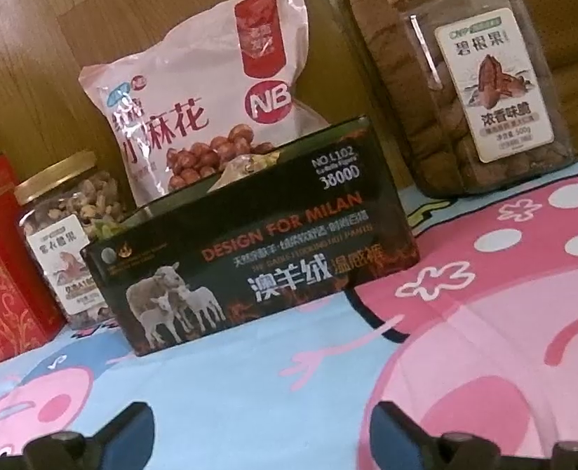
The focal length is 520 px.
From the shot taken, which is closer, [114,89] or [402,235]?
[402,235]

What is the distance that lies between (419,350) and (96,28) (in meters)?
0.47

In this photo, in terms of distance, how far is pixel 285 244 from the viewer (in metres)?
0.30

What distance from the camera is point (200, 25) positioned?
47.3cm

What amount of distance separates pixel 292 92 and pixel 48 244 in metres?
0.26

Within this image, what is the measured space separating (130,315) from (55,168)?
0.638 ft

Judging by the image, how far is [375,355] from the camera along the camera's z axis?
8.98 inches

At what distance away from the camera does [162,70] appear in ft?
1.52

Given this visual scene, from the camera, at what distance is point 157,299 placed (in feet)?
1.07

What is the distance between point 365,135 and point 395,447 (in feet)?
0.67

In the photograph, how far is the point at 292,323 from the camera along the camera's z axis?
29.6 centimetres

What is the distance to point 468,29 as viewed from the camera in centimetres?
32.1

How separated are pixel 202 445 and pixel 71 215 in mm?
298

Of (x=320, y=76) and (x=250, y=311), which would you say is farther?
(x=320, y=76)

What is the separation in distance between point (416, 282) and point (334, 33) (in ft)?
1.00

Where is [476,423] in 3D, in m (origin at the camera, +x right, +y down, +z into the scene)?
(0.065, 0.063, 0.162)

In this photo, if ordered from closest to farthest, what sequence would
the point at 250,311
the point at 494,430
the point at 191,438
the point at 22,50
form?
the point at 494,430, the point at 191,438, the point at 250,311, the point at 22,50

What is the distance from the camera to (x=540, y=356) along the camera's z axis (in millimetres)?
178

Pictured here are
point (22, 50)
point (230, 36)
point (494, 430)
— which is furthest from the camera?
point (22, 50)

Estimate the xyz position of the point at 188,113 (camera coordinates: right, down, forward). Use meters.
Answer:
(-0.089, -0.110, 0.454)

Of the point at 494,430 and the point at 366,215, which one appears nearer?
the point at 494,430

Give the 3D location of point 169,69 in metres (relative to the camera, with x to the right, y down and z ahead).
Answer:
(-0.109, -0.156, 0.462)

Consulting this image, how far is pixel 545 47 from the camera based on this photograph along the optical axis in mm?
444
